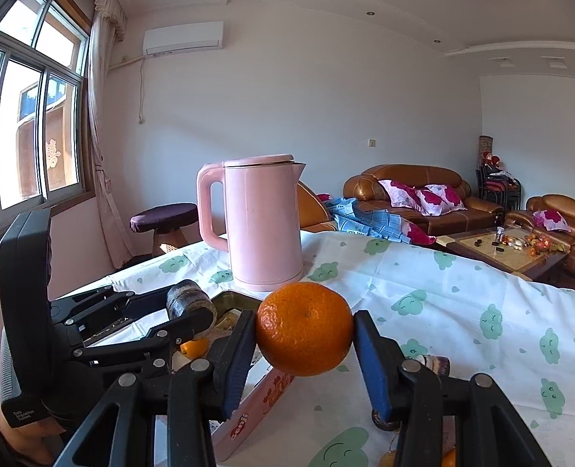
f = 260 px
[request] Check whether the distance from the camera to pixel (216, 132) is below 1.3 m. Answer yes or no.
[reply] No.
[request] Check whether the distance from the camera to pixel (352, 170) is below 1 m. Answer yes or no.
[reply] No.
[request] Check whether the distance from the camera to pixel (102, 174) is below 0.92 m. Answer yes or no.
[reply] No.
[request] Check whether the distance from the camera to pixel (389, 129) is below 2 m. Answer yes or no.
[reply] No.
